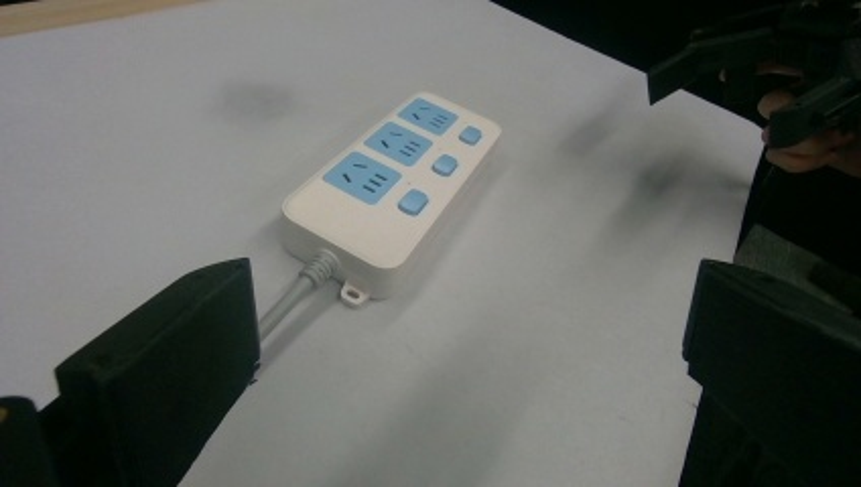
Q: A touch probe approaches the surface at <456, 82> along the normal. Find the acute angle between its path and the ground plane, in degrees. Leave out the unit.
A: 90
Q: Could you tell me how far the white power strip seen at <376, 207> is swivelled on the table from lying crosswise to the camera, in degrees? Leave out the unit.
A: 63
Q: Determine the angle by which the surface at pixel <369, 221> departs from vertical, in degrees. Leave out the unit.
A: 90
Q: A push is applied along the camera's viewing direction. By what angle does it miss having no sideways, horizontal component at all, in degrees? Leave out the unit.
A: 43
